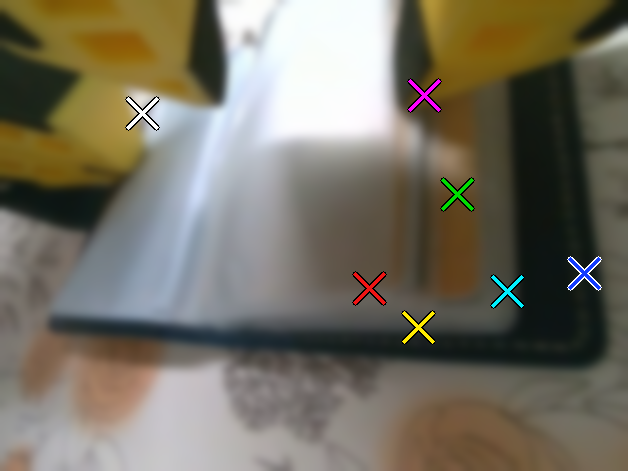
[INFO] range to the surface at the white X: 7 in
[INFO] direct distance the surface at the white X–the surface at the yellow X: 6 in
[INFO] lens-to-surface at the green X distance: 3 in
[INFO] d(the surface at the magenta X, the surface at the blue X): 2 in
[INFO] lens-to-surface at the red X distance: 3 in
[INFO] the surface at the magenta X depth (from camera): 3 in
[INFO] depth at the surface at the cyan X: 3 in
